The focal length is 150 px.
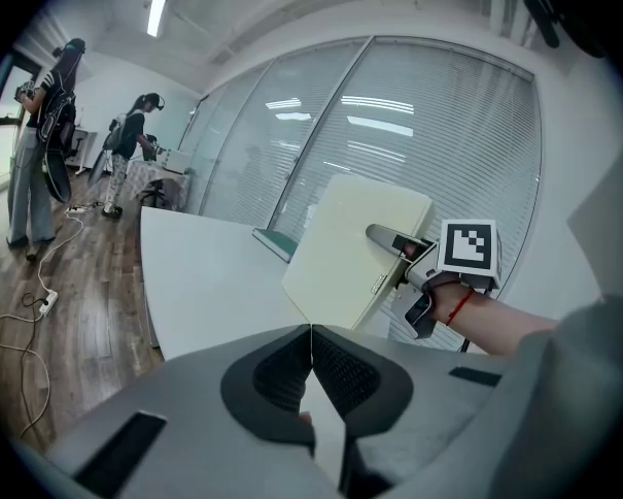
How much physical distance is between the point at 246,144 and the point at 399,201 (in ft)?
4.188

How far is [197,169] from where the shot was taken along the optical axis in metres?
1.589

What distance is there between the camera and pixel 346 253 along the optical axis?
0.289 metres

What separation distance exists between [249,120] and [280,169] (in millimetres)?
767

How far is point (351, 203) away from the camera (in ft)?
0.989

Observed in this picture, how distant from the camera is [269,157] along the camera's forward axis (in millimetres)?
891

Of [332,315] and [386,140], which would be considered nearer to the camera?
[332,315]

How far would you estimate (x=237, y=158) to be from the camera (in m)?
1.093

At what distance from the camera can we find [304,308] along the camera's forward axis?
33.7 cm

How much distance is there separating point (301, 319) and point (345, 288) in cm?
12.6

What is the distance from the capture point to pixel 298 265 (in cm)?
38.0

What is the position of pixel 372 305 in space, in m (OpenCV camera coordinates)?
(0.101, 0.094, 0.241)

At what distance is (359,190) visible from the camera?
0.292m

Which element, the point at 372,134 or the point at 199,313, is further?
the point at 372,134

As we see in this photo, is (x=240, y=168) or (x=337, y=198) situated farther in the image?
(x=240, y=168)

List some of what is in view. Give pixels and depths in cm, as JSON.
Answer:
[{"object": "box", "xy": [348, 253], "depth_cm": 28.6}]

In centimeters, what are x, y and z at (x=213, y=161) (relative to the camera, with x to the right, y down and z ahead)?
(-101.5, -91.5, 133.3)

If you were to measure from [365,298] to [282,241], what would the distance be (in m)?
0.506
